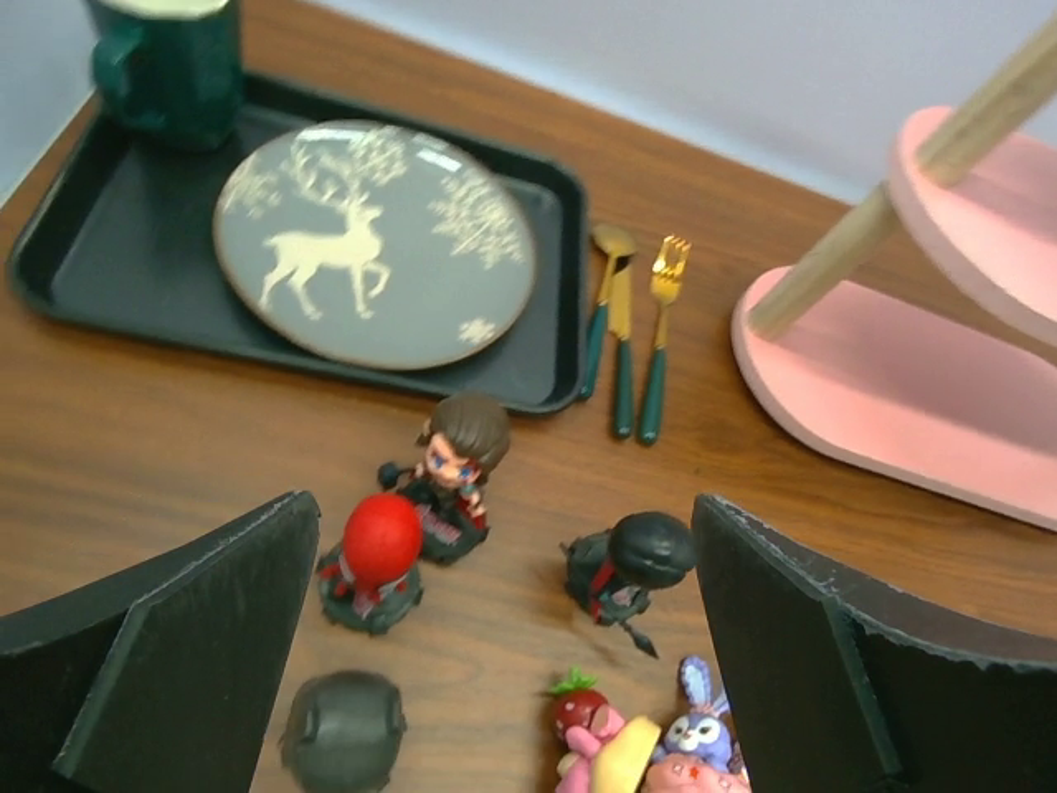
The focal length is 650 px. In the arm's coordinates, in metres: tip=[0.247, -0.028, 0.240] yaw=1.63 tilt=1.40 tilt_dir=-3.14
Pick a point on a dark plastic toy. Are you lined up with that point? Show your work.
Dark plastic toy: pixel (347, 726)
Going straight down, the gripper lands at: (395, 669)
Offset right in the image ≈ -0.024 m
Offset up in the image ≈ -0.036 m
Image right, in the arm's axes = (cos(yaw), sin(yaw)) = (cos(1.63), sin(1.63)) = (-0.059, 0.998)
Image up, in the arm's axes = (-sin(yaw), cos(yaw)) = (-0.998, -0.059)
Move = offset right * image right + offset up * image up = -0.024 * (-0.059, 0.998) + (-0.036) * (-0.998, -0.059) = (0.037, -0.022) m
New position = tip + move = (0.247, -0.028) + (0.037, -0.022) = (0.284, -0.050) m
Distance to move = sqrt(0.037^2 + (-0.022)^2) = 0.043 m
Lined up (within 0.02 m)? 0.043 >= 0.02, so no
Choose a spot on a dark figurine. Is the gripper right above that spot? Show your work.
Dark figurine: pixel (464, 436)
Going straight down, the gripper lands at: (395, 669)
Offset right in the image ≈ 0.013 m
Offset up in the image ≈ 0.090 m
Image right, in the arm's axes = (cos(yaw), sin(yaw)) = (cos(1.63), sin(1.63)) = (-0.059, 0.998)
Image up, in the arm's axes = (-sin(yaw), cos(yaw)) = (-0.998, -0.059)
Move = offset right * image right + offset up * image up = 0.013 * (-0.059, 0.998) + 0.090 * (-0.998, -0.059) = (-0.091, 0.008) m
New position = tip + move = (0.247, -0.028) + (-0.091, 0.008) = (0.156, -0.020) m
Distance to move = sqrt((-0.091)^2 + 0.008^2) = 0.091 m
Lined up (within 0.02 m)? 0.091 >= 0.02, so no
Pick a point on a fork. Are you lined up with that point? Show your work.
Fork: pixel (673, 255)
Going straight down, the gripper lands at: (395, 669)
Offset right in the image ≈ 0.197 m
Offset up in the image ≈ 0.337 m
Image right, in the arm's axes = (cos(yaw), sin(yaw)) = (cos(1.63), sin(1.63)) = (-0.059, 0.998)
Image up, in the arm's axes = (-sin(yaw), cos(yaw)) = (-0.998, -0.059)
Move = offset right * image right + offset up * image up = 0.197 * (-0.059, 0.998) + 0.337 * (-0.998, -0.059) = (-0.348, 0.177) m
New position = tip + move = (0.247, -0.028) + (-0.348, 0.177) = (-0.101, 0.149) m
Distance to move = sqrt((-0.348)^2 + 0.177^2) = 0.390 m
Lined up (within 0.02 m)? 0.390 >= 0.02, so no
